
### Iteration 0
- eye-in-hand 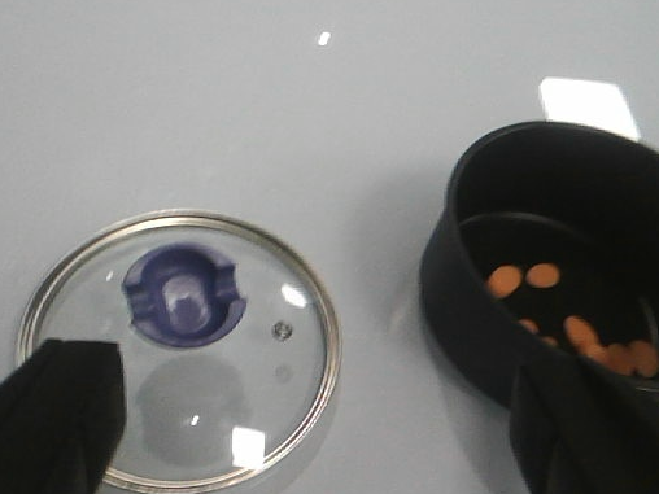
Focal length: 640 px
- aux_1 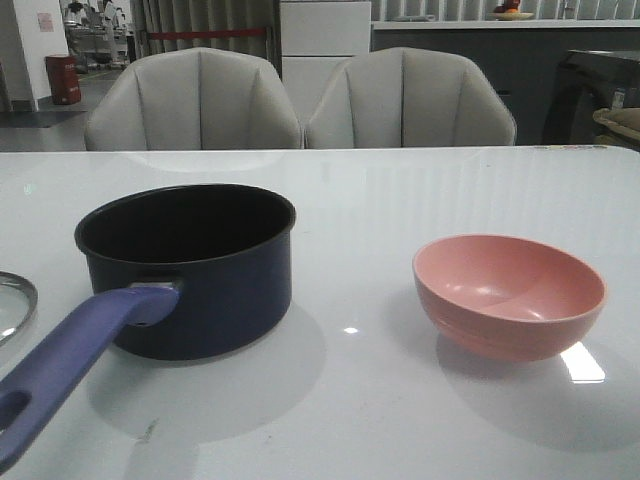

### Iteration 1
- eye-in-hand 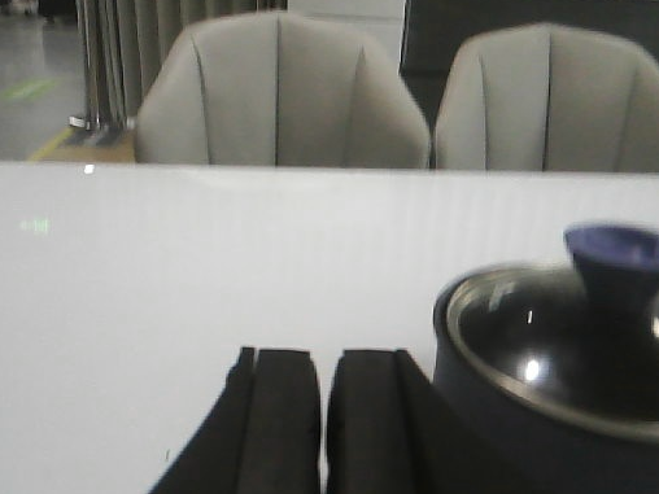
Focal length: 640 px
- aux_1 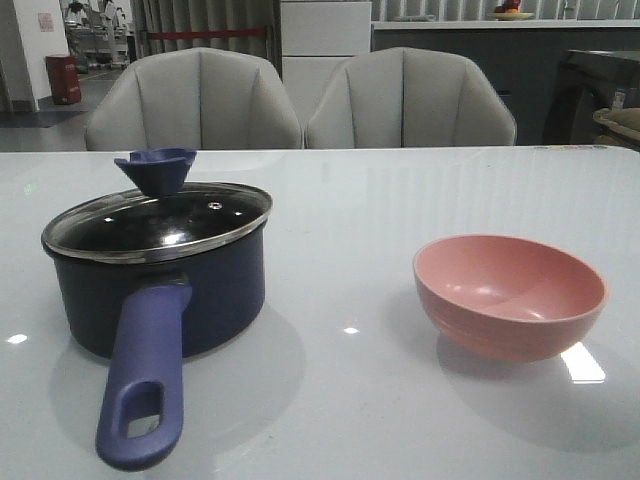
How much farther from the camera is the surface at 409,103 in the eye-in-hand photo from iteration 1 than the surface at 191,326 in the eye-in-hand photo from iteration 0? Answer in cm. 74.6 cm.
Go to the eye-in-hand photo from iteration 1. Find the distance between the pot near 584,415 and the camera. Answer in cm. Roughly 28.5 cm.
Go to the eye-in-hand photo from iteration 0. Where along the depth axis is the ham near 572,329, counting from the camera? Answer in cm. Roughly 38.5 cm.
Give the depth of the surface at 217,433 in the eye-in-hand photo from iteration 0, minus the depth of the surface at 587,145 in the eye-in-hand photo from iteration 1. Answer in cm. -82.1 cm.
